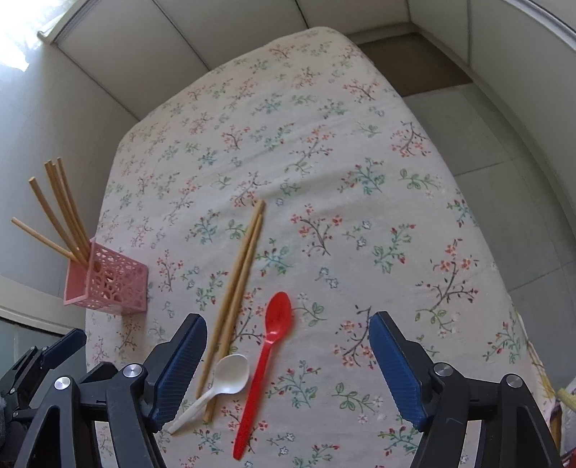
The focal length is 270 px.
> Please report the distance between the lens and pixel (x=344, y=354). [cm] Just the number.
21
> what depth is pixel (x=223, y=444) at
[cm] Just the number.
21
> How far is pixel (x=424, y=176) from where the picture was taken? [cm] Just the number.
23
